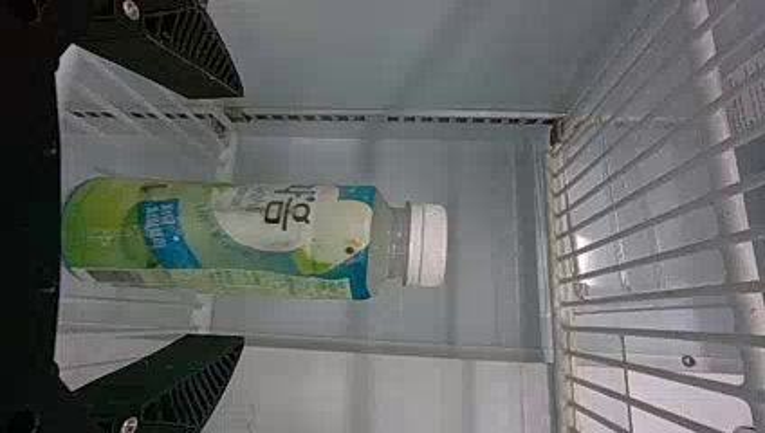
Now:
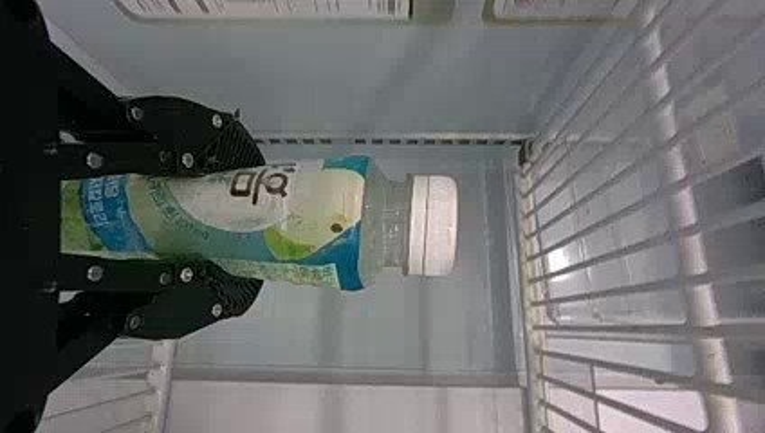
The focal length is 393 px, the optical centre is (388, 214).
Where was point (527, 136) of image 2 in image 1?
[560, 115]
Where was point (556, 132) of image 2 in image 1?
[588, 111]
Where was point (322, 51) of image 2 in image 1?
[363, 25]
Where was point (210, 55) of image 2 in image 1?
[255, 29]
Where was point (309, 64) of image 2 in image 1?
[349, 38]
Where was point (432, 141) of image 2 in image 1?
[463, 119]
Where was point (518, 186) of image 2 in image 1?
[549, 165]
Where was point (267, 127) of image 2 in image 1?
[304, 104]
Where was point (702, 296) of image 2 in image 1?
[742, 253]
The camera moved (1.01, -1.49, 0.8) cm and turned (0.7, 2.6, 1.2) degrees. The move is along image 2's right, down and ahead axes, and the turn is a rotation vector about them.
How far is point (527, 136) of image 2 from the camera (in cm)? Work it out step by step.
Same point in image 1: (560, 115)
Lens distortion: small
Corrected for the turn = (560, 115) rotated by (-0.7, -2.6, -1.2) degrees = (537, 119)
Shift in y = 119 − 136 = -17 px
Pixels from centre = 119 − 214 = -95 px
Depth = (focal length × move down − pixels from centre × move ahead) ÷ shift = (393 × (-1.49) − (-95) × 0.8) ÷ (-17) = (-585.57 − (-76)) ÷ (-17) = -509.57 ÷ (-17) = 30.0 cm
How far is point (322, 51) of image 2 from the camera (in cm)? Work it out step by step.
Same point in image 1: (363, 25)
Lens distortion: small
Corrected for the turn = (363, 25) rotated by (-0.7, -2.6, -1.2) degrees = (341, 31)
Shift in y = 31 − 51 = -20 px
Pixels from centre = 31 − 214 = -183 px
Depth = (focal length × move down − pixels from centre × move ahead) ÷ shift = (393 × (-1.49) − (-183) × 0.8) ÷ (-20) = (-585.57 − (-146.4)) ÷ (-20) = -439.17 ÷ (-20) = 22.0 cm
